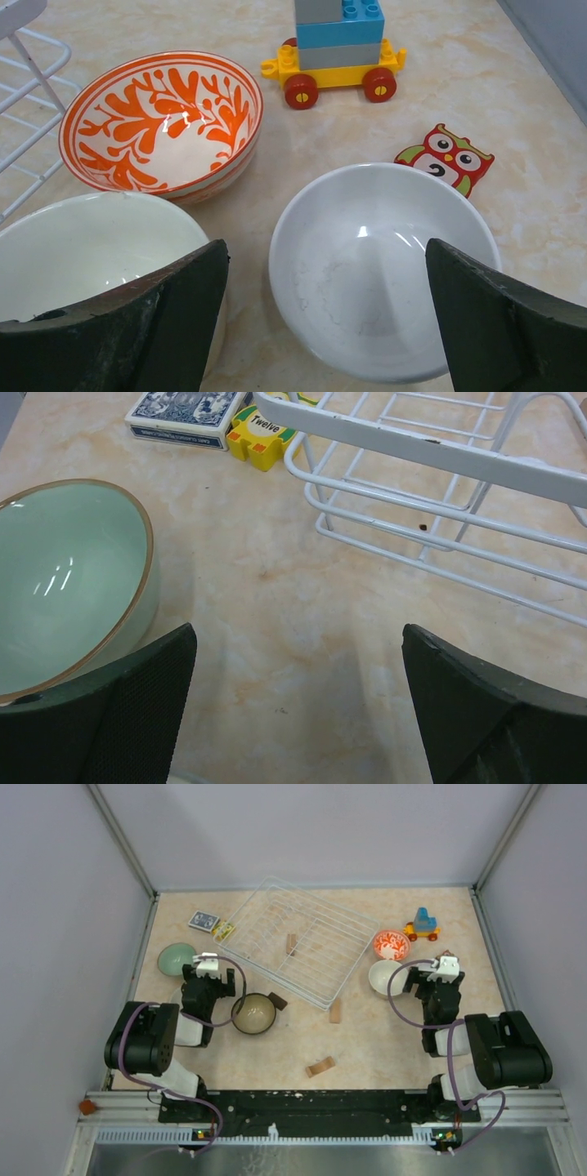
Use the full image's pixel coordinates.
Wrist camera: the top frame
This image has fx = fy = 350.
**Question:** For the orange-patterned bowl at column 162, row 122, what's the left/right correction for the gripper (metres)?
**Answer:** 0.120m to the left

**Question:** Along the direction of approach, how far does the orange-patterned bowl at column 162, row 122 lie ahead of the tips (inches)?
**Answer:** approx. 4.8in

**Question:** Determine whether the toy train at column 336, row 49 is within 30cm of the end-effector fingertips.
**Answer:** yes

